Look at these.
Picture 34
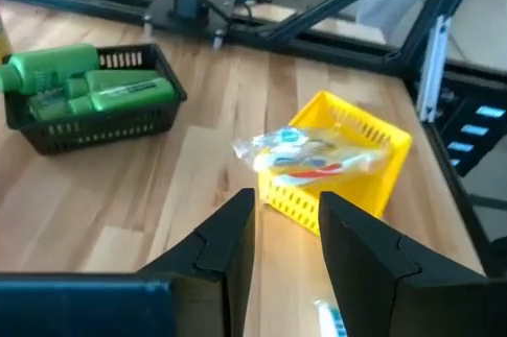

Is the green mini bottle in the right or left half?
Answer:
Left
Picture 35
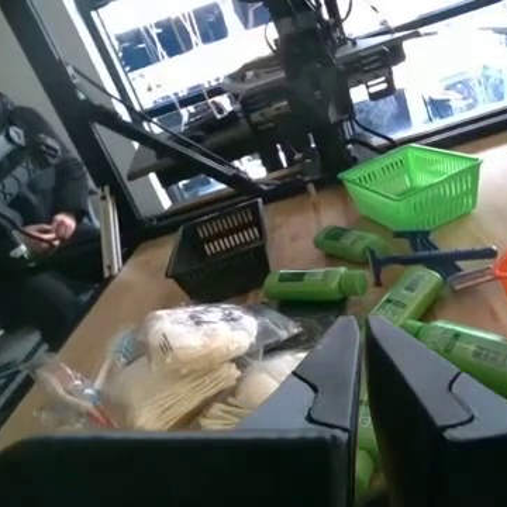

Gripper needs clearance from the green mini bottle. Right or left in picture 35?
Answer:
Left
